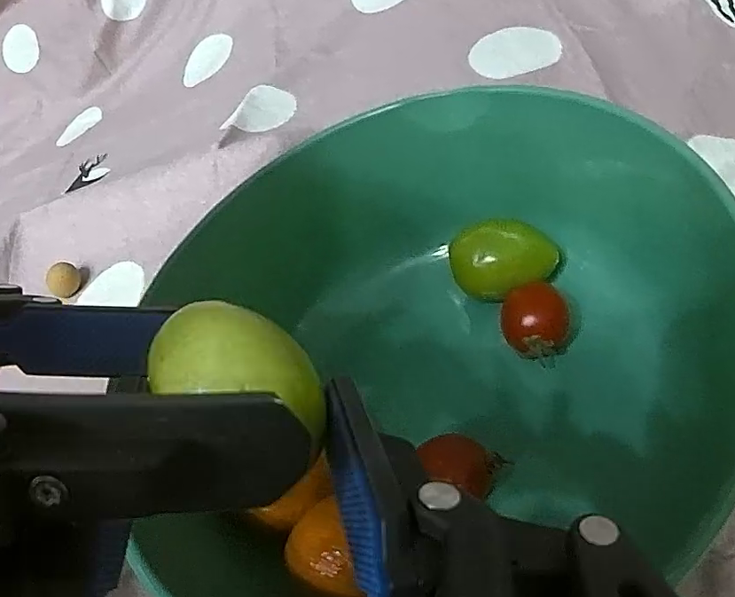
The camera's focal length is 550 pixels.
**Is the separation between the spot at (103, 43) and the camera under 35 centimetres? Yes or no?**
No

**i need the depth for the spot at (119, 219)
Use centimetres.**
37.2 centimetres

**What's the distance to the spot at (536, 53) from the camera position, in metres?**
0.334 metres

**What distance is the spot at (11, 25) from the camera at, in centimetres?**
56.0 centimetres

